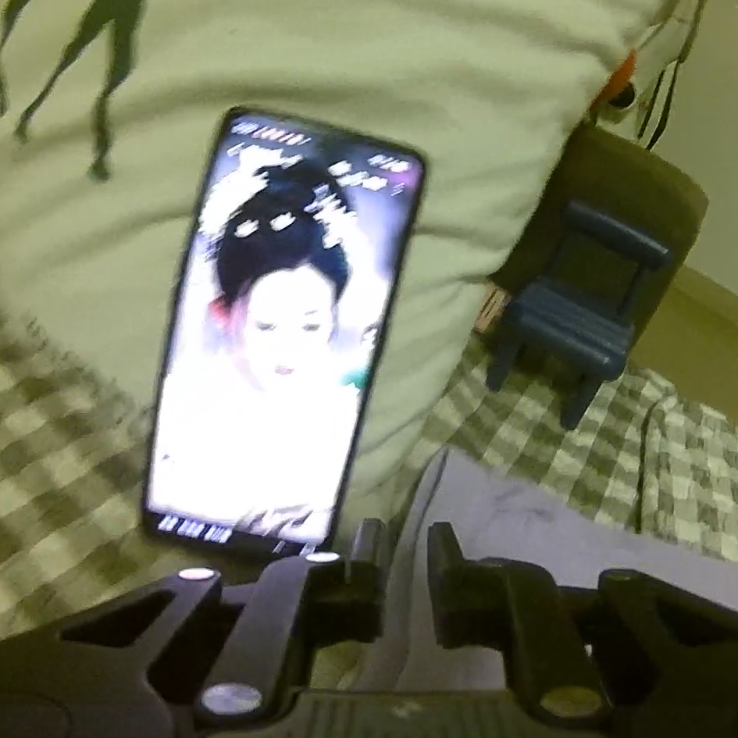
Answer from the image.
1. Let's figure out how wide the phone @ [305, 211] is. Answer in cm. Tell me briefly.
It's about 6.9 cm across.
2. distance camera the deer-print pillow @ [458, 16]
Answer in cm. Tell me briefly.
About 16.9 cm from the camera.
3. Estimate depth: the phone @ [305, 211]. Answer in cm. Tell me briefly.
17.5 cm from the camera.
